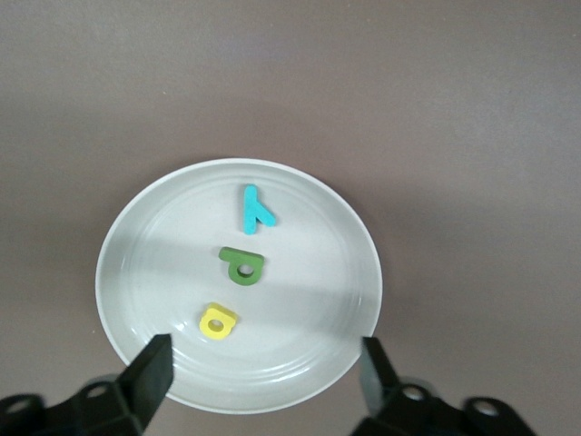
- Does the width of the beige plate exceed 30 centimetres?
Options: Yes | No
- No
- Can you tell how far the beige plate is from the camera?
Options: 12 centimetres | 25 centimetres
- 25 centimetres
